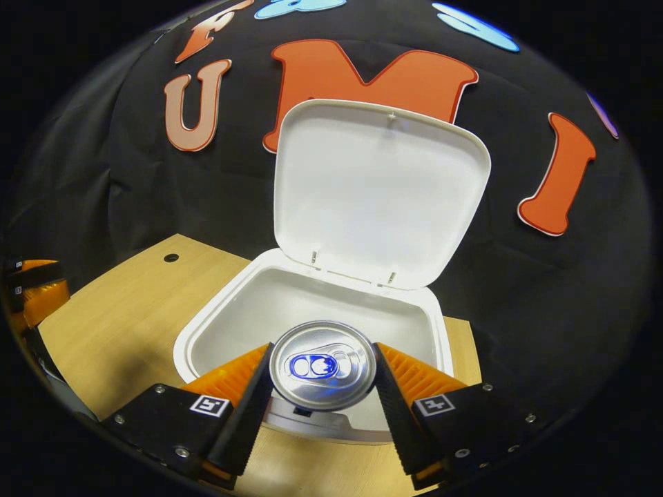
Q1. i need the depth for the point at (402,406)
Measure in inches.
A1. I'd say 2.7 in.

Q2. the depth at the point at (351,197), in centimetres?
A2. The depth is 21.2 cm.

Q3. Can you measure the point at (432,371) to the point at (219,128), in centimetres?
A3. Close to 56.7 cm.

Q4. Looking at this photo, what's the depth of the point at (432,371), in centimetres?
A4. Depth: 9.4 cm.

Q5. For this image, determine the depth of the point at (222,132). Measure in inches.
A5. It's roughly 15.2 in from the lens.

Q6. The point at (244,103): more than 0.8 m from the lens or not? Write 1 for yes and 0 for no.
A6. 0

